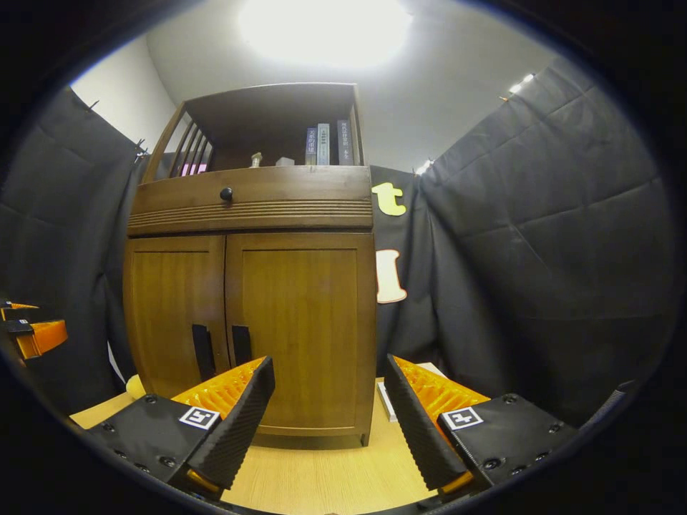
> the point at [386, 415] further from lens than the point at [407, 224]
Return a boolean.
False
> Compared with the point at [430, 286], is the point at [347, 342] closer to the camera? Return a boolean.
True
> Say the depth of the point at [303, 265]. Report lengths in cm. No need to be exact. Spell it out.
Thirty-eight centimetres
> Please tell me whether the point at [486, 353] or the point at [398, 280] is farther from the camera.
The point at [398, 280]
> how far the point at [303, 265] from the point at [407, 224]
Report lengths in cm. No need to be exact. Spell it out.
One hundred one centimetres
